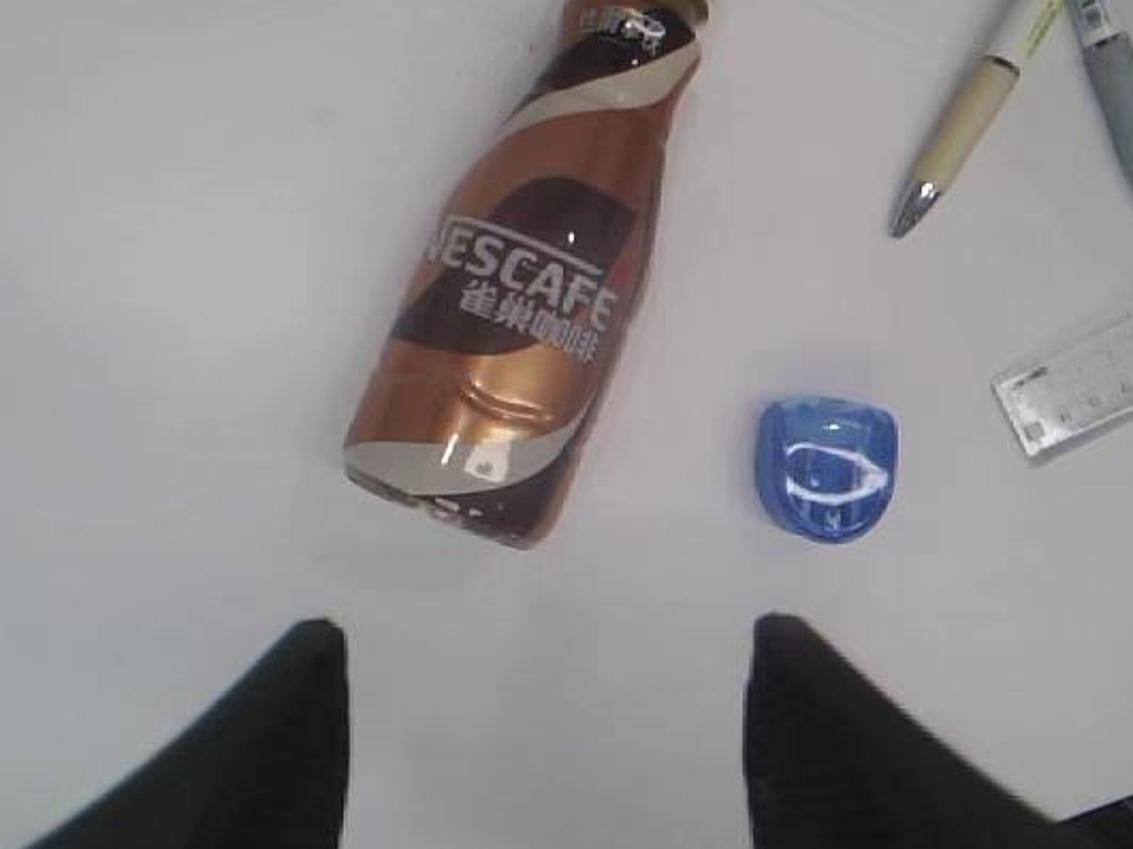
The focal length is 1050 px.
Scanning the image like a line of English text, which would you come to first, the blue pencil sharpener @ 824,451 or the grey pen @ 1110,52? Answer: the blue pencil sharpener
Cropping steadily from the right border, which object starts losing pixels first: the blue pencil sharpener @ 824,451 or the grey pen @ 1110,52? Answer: the grey pen
